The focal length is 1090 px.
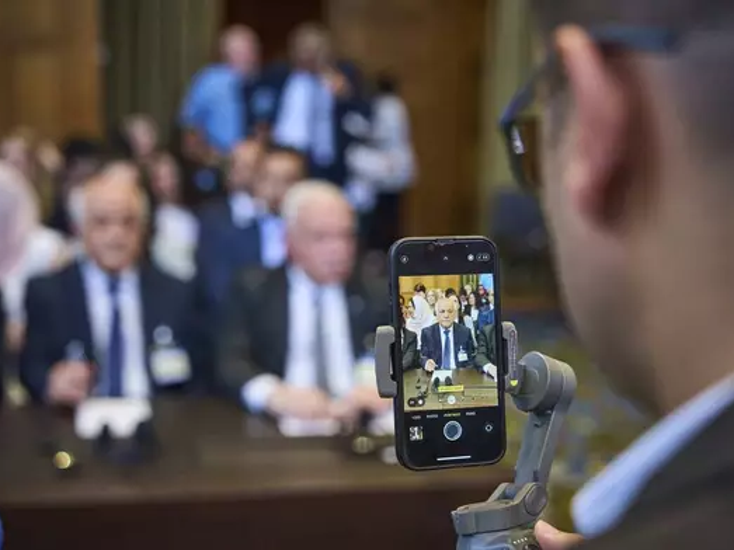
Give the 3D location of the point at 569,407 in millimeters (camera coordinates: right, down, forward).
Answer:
(145, 95, 783)

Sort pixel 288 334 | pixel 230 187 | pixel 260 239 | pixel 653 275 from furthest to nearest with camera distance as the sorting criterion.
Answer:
1. pixel 230 187
2. pixel 260 239
3. pixel 288 334
4. pixel 653 275

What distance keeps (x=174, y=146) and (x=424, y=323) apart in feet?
18.3

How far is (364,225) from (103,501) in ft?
16.2

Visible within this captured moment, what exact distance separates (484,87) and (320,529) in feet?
22.3

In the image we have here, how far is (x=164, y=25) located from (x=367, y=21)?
150cm

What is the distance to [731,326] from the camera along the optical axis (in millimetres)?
529

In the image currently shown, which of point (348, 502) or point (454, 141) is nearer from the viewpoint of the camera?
point (348, 502)

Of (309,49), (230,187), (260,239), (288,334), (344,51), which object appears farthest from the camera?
(344,51)

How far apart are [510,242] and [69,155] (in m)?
2.93

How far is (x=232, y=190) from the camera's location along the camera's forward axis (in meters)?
4.55

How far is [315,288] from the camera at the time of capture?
9.11 feet

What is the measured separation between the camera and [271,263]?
3.85 m

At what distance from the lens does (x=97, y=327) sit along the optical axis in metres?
2.82

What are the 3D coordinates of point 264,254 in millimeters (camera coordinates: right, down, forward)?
(-362, -72, 3860)

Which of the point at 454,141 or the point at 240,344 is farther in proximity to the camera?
the point at 454,141

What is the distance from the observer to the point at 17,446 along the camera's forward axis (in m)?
2.01

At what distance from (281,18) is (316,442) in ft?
21.5

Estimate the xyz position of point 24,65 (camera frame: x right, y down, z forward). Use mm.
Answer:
(-2348, -1439, 7502)

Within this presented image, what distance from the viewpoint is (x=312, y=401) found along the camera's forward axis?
91.2 inches

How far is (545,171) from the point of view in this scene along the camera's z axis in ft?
2.07

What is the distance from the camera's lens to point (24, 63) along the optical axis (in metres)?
7.50

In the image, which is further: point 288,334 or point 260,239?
point 260,239
